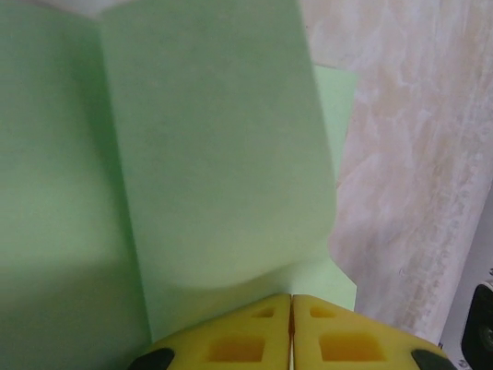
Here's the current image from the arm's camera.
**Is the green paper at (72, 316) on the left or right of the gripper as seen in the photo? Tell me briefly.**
I'd say left.

